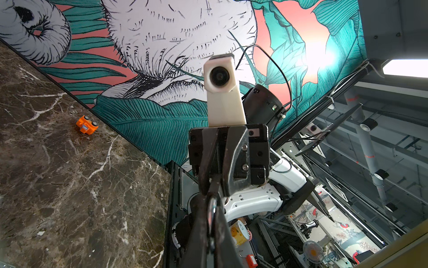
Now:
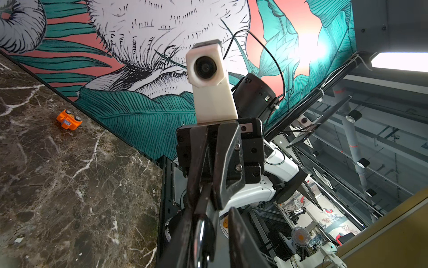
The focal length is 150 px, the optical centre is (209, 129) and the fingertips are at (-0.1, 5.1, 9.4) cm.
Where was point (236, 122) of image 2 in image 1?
[244, 126]
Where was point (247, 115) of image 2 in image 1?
[254, 122]
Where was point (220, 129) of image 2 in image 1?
[229, 131]
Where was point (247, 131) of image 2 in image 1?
[254, 135]
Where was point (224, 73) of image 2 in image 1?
[236, 82]
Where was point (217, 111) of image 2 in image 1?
[227, 116]
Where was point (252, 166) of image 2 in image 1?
[257, 168]
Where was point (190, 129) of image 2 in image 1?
[202, 129]
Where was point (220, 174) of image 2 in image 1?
[229, 167]
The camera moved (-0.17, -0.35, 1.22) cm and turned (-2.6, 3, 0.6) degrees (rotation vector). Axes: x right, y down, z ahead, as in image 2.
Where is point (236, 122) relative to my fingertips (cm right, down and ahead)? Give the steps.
Match in image 1: (244, 126)
Lens distortion: small
Without the rotation = (244, 126) rotated by (2.6, -3, -0.6) degrees = (236, 119)
Disparity in y = 119 - 122 = -3 px, too small to triangulate
Depth by eye ≈ 15.7 cm
Right of the camera = (x - centre x) * depth / focal length = (236 - 209) * 15.7 / 150 = 2.8 cm
Down from the camera = (y - centre y) * depth / focal length = (122 - 129) * 15.7 / 150 = -0.7 cm
From the fingertips = (right, down, depth) - fingertips = (2.8, -0.7, 15.7) - (-0.1, 5.1, 9.4) = (2.9, -5.8, 6.3) cm
Would closing now pinch that exact spot? no
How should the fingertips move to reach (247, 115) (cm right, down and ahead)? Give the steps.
Match in image 1: (254, 122)
Lens distortion: small
Without the rotation = (254, 122) rotated by (2.6, -3, -0.6) degrees = (246, 115)
Disparity in x = 246 - 247 = -1 px, too small to triangulate
Depth by eye ≈ 23.2 cm
Right of the camera = (x - centre x) * depth / focal length = (247 - 209) * 23.2 / 150 = 5.9 cm
Down from the camera = (y - centre y) * depth / focal length = (115 - 129) * 23.2 / 150 = -2.2 cm
From the fingertips = (right, down, depth) - fingertips = (5.9, -2.2, 23.2) - (-0.1, 5.1, 9.4) = (6.0, -7.3, 13.8) cm
Would closing now pinch that exact spot? no
